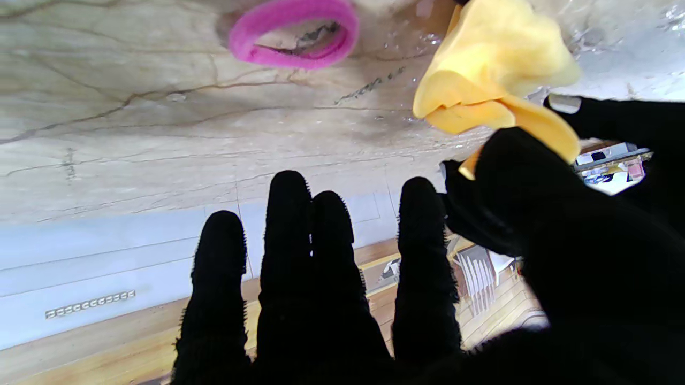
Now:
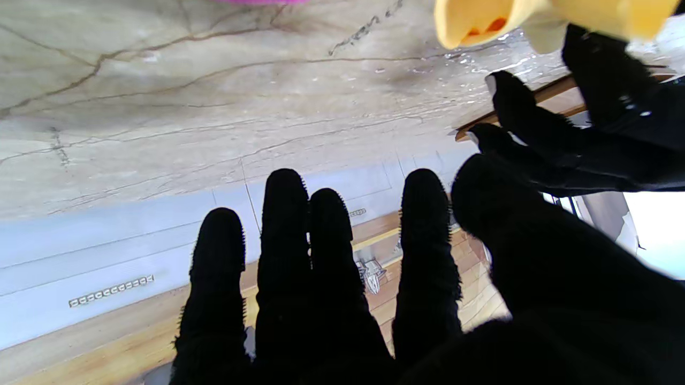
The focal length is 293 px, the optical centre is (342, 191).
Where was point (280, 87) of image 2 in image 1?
[286, 126]
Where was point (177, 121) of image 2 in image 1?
[186, 148]
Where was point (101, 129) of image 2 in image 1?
[114, 151]
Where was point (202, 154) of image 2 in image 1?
[202, 177]
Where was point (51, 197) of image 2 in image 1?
[46, 206]
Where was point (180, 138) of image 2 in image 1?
[185, 162]
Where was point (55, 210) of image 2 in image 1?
[45, 218]
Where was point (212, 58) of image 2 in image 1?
[231, 101]
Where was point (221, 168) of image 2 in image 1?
[217, 189]
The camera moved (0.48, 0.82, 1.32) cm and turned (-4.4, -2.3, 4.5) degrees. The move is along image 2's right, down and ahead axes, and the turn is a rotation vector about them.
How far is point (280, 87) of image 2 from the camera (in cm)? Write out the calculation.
Match in image 1: (286, 126)
Lens distortion: small
Corrected for the turn = (286, 126) rotated by (4.4, 2.3, -4.5) degrees = (291, 107)
Disparity in y = 107 - 87 = 20 px
Pixels from centre = 107 - 191 = -84 px
Depth = (focal length · move down - pixels from centre · move ahead) / disparity = (293 · 0.82 - (-84) · 1.32) / 20 = (240.26 - (-110.88)) / 20 = 351.14 / 20 = 17.6 cm
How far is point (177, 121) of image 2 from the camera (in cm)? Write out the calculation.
Match in image 1: (186, 148)
Lens distortion: small
Corrected for the turn = (186, 148) rotated by (4.4, 2.3, -4.5) degrees = (195, 138)
Disparity in x = 195 - 177 = 18 px
Pixels from centre = 195 - 342 = -147 px
Depth = (focal length · move right - pixels from centre · move ahead) / disparity = (293 · 0.48 - (-147) · 1.32) / 18 = (140.64 - (-194.04)) / 18 = 334.68 / 18 = 18.6 cm
